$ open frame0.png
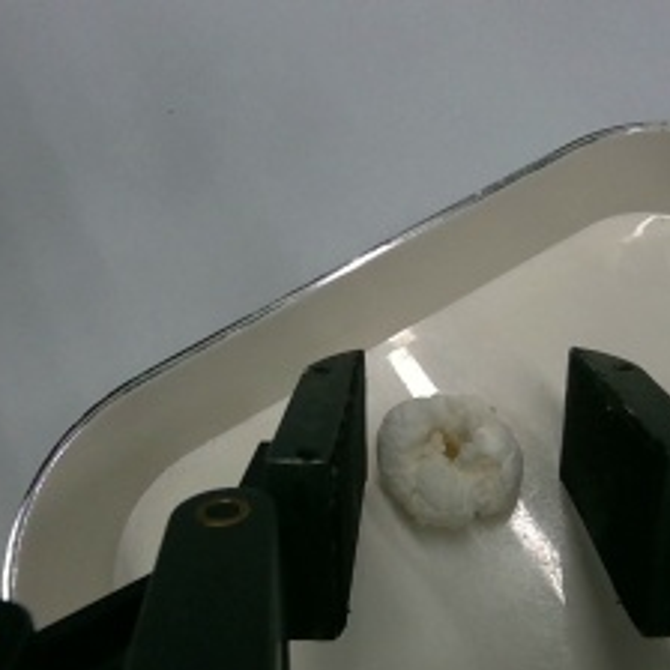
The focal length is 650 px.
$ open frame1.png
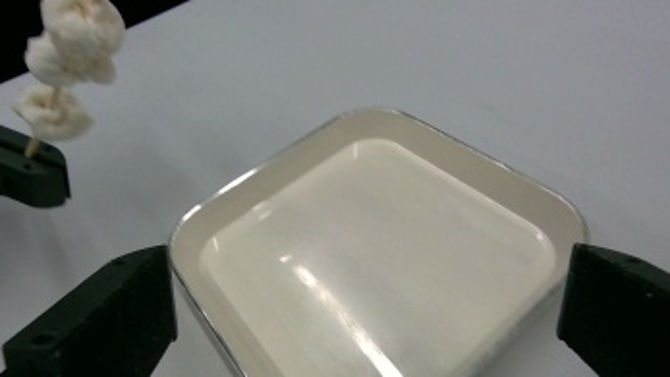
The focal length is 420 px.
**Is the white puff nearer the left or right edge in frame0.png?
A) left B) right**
B) right

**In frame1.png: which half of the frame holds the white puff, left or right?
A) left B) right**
A) left

